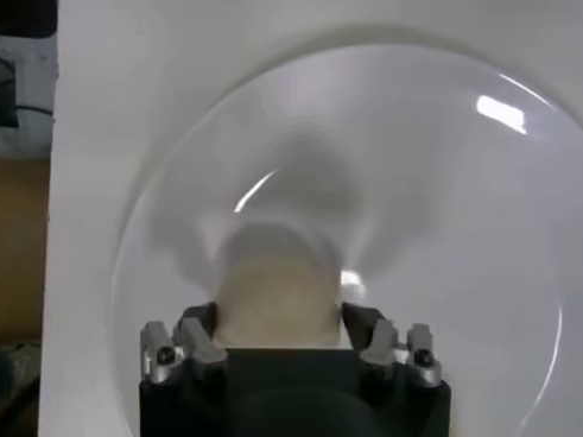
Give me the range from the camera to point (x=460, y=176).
24.5 centimeters

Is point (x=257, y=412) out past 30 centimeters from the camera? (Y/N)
N

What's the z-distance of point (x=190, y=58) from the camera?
23.6 centimeters

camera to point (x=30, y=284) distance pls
91.3 centimeters

